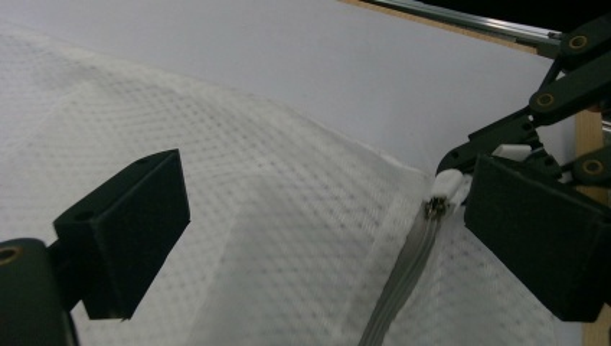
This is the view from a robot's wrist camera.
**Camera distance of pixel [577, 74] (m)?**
0.119

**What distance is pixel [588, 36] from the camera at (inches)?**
4.6

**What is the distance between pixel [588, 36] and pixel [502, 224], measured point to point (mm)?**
96

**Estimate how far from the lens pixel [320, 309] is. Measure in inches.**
5.7

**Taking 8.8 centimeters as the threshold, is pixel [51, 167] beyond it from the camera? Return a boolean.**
true

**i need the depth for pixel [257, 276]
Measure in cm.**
15.1

